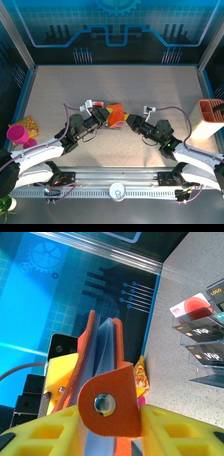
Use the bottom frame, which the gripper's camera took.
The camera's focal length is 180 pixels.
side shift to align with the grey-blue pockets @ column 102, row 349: Left 0.7 centimeters
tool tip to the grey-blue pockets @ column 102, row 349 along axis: 3.4 centimeters
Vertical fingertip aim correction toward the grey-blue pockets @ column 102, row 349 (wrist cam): Up
